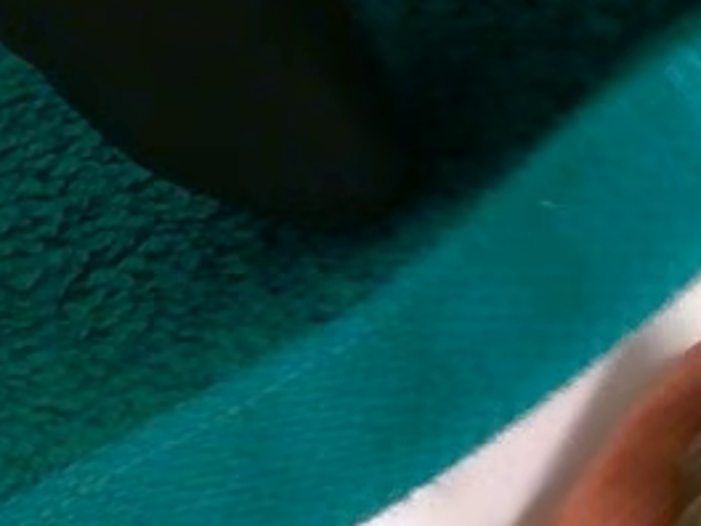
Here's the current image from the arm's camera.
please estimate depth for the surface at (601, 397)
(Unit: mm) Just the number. 358
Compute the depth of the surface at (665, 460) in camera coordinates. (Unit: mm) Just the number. 292
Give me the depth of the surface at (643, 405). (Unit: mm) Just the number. 335
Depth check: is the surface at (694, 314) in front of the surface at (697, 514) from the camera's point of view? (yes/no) No.
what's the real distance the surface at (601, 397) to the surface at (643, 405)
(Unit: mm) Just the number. 25
